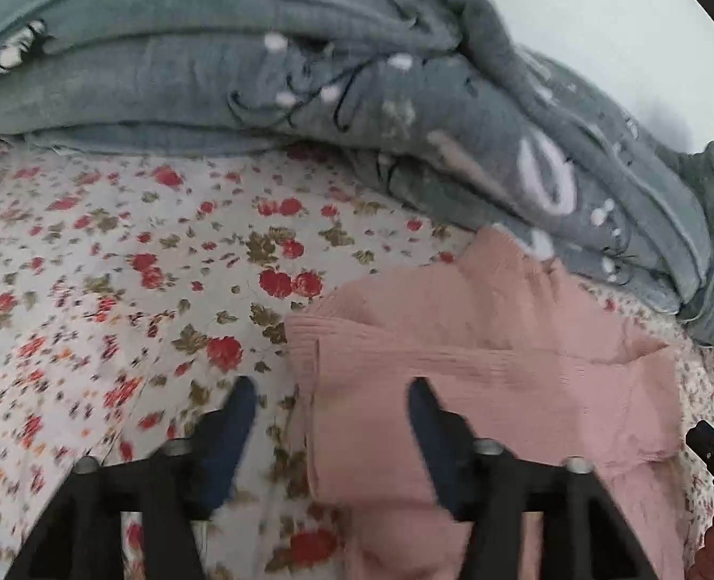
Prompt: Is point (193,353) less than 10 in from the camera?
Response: yes

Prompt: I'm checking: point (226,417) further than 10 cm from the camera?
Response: no

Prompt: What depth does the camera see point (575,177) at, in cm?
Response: It's 26.8 cm away.

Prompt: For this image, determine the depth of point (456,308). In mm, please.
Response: The depth is 225 mm.

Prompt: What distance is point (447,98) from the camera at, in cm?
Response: Close to 22.1 cm.

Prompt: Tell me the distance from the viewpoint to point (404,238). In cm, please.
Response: Around 26.8 cm.

